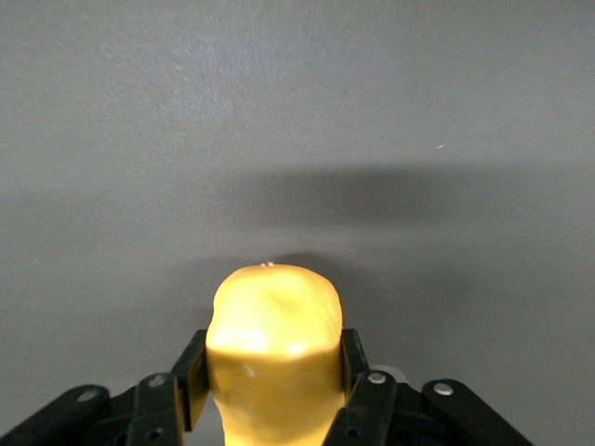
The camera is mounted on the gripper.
**Question:** Camera-to-point at x=185, y=386 range, in centimeters? Reply in plain English.
**Answer:** That's 12.2 cm.

**Question:** What's the depth of the potato located at x=271, y=348 in this frame, in centimeters? Reply in plain English.
**Answer:** Looks like 13.4 cm.

**Question:** How far off is the point at x=446, y=413 from whoever took this picture, in centimeters? Reply in plain English.
**Answer:** It's about 9.7 cm away.

**Question:** Estimate the real-world distance between the point at x=117, y=187 and the potato located at x=271, y=348. [centimeters] Reply in plain English.
**Answer:** About 11.4 cm.

**Question:** Compare the depth of the point at x=505, y=431 and the point at x=117, y=187. Which is farther? Reply in plain English.
**Answer:** The more distant is the point at x=117, y=187.

**Question:** What depth does the camera see the point at x=472, y=46 at, in centimeters? Reply in plain English.
**Answer:** That's 16.5 cm.

**Question:** Distance of the point at x=127, y=212 from the lens, in centimeters? Reply in plain English.
**Answer:** 18.4 cm, roughly.

**Question:** What's the z-distance of the point at x=345, y=29 from the camera, in centimeters? Reply in plain English.
**Answer:** Maybe 16.3 cm.

